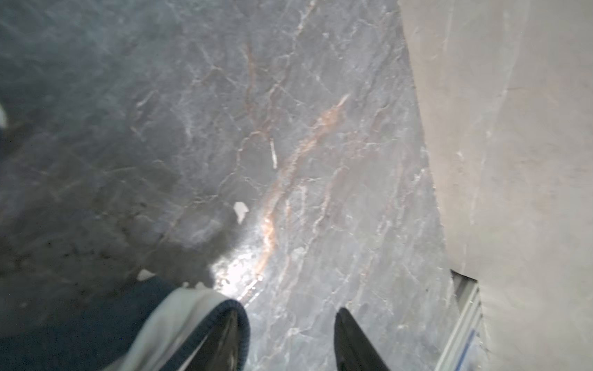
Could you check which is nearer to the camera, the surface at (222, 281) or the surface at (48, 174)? surface at (48, 174)
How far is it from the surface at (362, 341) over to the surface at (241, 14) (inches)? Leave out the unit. 5.2
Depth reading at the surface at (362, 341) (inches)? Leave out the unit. 2.9
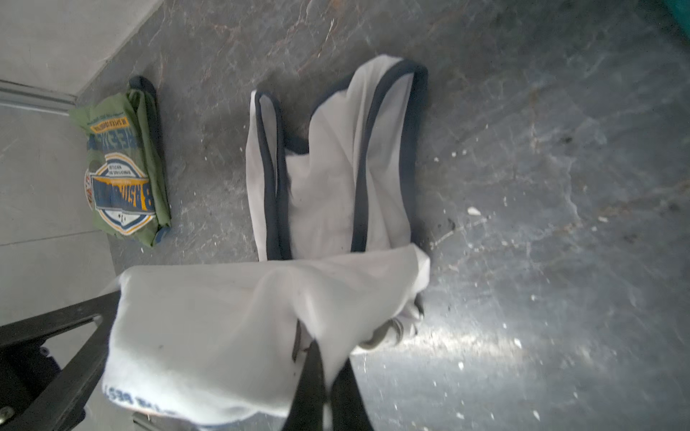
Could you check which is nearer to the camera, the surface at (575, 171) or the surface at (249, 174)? surface at (575, 171)
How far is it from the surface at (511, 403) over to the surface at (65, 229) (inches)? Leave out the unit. 32.9
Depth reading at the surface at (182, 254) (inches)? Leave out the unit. 15.8
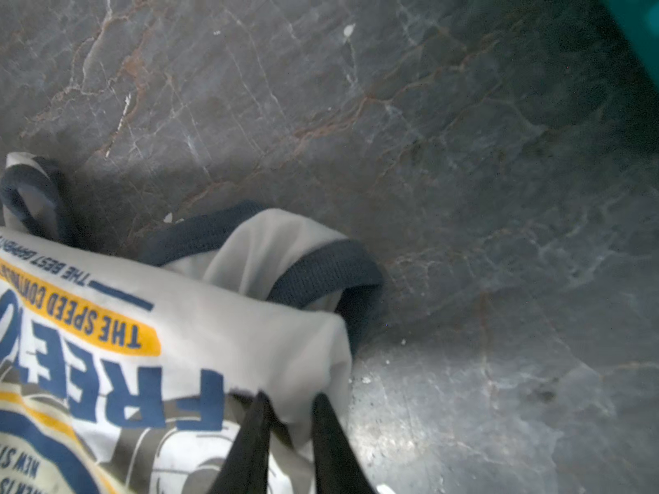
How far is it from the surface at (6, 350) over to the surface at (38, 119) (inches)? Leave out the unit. 4.7
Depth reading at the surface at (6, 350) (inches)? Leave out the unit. 4.3
